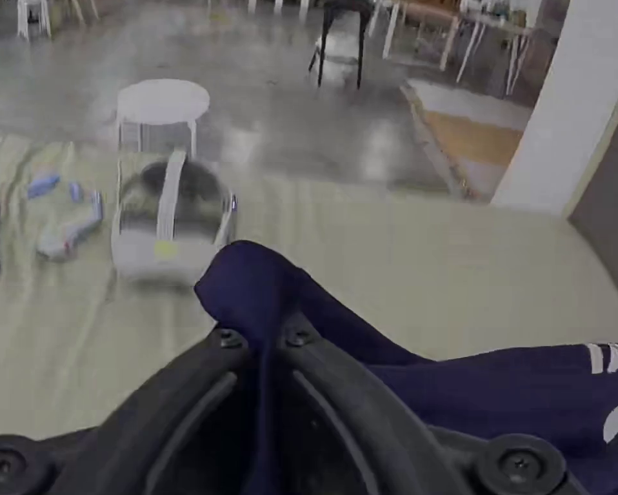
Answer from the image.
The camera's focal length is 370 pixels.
pixel (578,133)/pixel (358,120) closer to camera:
Pixel (578,133)
pixel (404,39) depth (from camera):
14.6 feet
distance from camera to pixel (300,115):
7.3 feet
which farther pixel (249,42) vs pixel (393,133):
Pixel (249,42)
pixel (57,427) z distance from camera:
1.1 feet
3D dist pixel (358,120) to pixel (249,42):
6.2 feet
